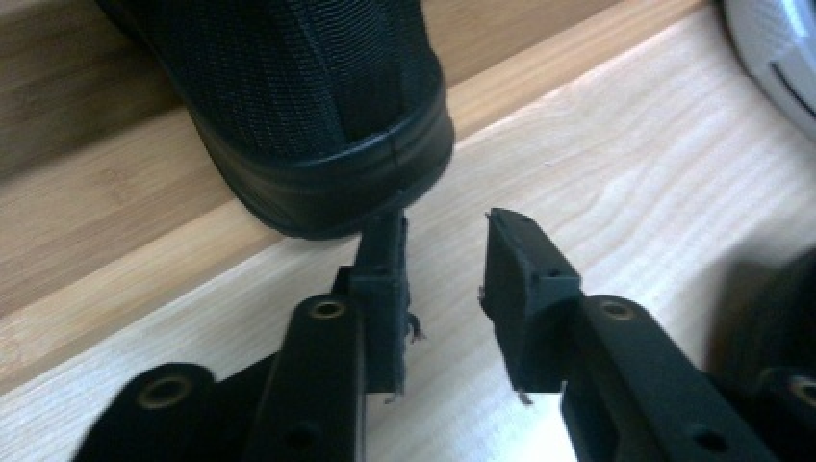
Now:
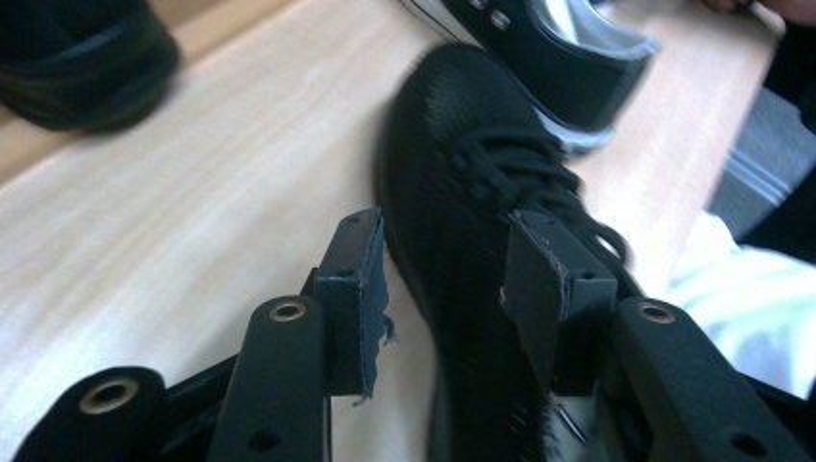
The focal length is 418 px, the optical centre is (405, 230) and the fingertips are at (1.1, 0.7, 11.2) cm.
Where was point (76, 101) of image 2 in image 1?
[315, 212]
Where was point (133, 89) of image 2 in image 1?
[393, 204]
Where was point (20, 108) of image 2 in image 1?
[243, 197]
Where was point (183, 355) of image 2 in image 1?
out of view
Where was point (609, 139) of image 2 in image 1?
out of view
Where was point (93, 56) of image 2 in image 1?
[358, 160]
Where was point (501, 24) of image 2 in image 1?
out of view
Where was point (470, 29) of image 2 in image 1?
out of view
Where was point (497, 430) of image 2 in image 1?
out of view
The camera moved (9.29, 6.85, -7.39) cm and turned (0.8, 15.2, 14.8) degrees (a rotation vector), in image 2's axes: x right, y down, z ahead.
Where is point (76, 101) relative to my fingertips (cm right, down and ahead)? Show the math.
Same point in image 1: (315, 212)
Lens distortion: small
Without the rotation = (315, 212) rotated by (-0.8, -15.2, -14.8) degrees = (189, 258)
Parallax in y = 258 - 101 = 157 px
Pixels from centre = 258 - 230 = 28 px
Depth = (focal length * move down - pixels from centre * move ahead) / parallax = (418 * 6.85 - 28 * (-7.39)) / 157 = (2863.3 - (-206.92)) / 157 = 3070.22 / 157 = 19.6 cm
Right of the camera ≈ -15.7 cm
Down from the camera ≈ -6.2 cm
From the fingertips = (right, down, depth) - fingertips = (-15.7, -6.2, 19.6) - (1.1, 0.7, 11.2) = (-16.8, -6.9, 8.4) cm
Between the fingers? no
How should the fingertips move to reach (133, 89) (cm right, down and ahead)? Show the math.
Same point in image 1: (393, 204)
Lens distortion: small
Without the rotation = (393, 204) rotated by (-0.8, -15.2, -14.8) degrees = (274, 228)
Parallax in x = 274 - 133 = 141 px
Pixels from centre = 274 - 405 = -131 px
Depth = (focal length * move right - pixels from centre * move ahead) / parallax = (418 * 9.29 - (-131) * (-7.39)) / 141 = (3883.22 - 968.09) / 141 = 2915.13 / 141 = 20.7 cm
Right of the camera ≈ -13.7 cm
Down from the camera ≈ -7.0 cm
From the fingertips = (right, down, depth) - fingertips = (-13.7, -7.0, 20.7) - (1.1, 0.7, 11.2) = (-14.8, -7.7, 9.5) cm
Between the fingers? no
